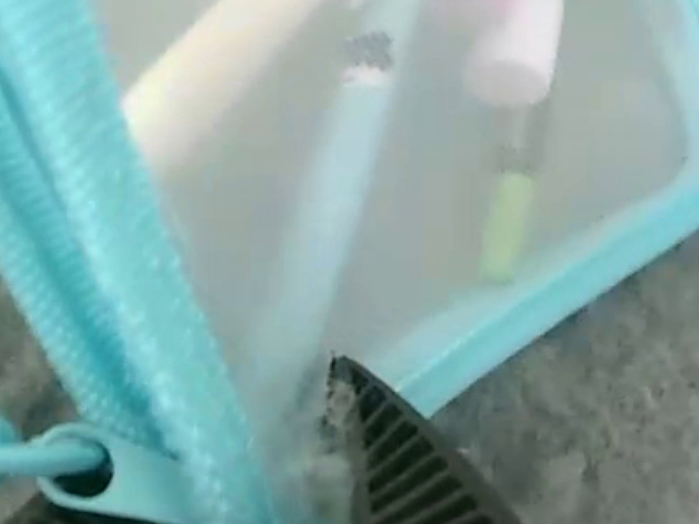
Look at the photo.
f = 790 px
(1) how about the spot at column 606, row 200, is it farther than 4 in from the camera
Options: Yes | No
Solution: Yes
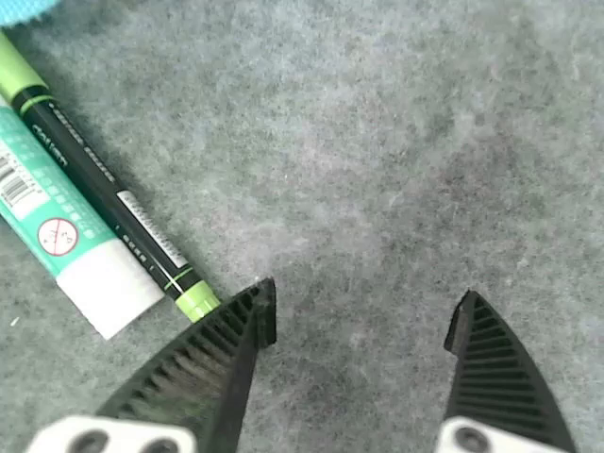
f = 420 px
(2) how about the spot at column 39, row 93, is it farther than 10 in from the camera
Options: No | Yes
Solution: No
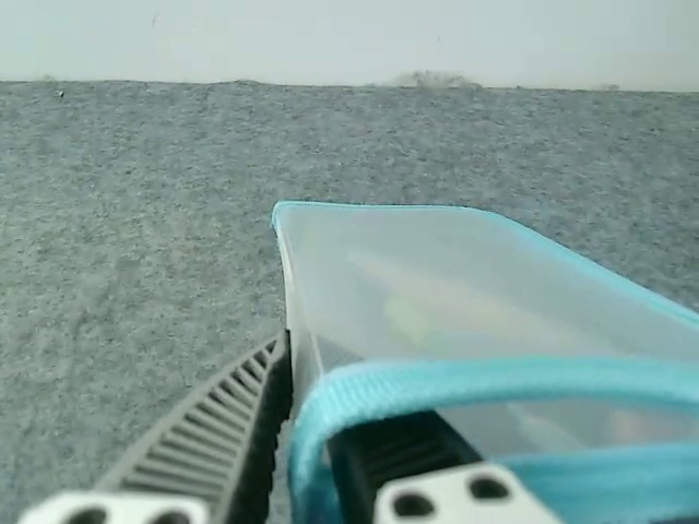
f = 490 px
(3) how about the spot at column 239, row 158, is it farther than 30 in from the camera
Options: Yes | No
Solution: No
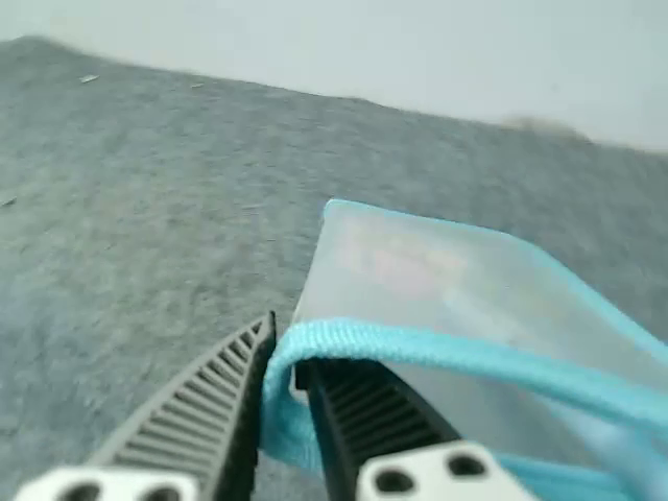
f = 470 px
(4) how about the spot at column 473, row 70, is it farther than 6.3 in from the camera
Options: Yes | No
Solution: Yes
